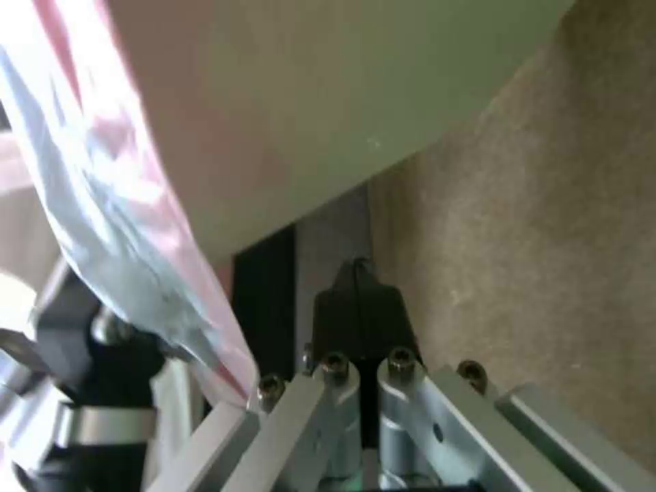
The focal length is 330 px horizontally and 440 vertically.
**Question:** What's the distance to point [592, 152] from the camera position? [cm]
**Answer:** Roughly 35 cm

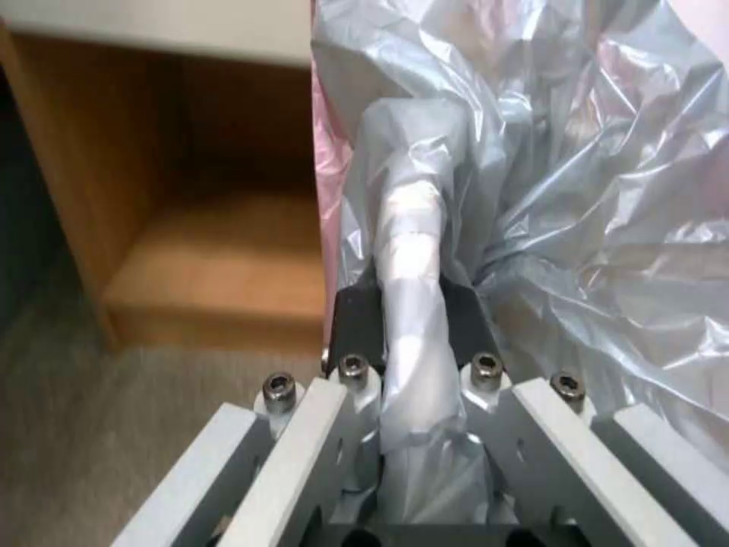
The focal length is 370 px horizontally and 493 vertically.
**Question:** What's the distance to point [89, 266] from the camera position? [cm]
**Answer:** Roughly 39 cm

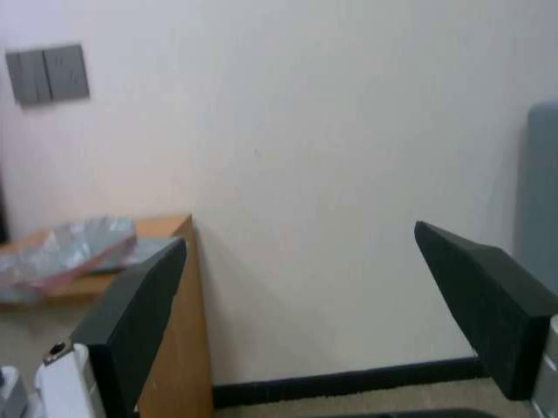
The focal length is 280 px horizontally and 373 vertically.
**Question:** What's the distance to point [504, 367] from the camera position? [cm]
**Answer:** Roughly 8 cm

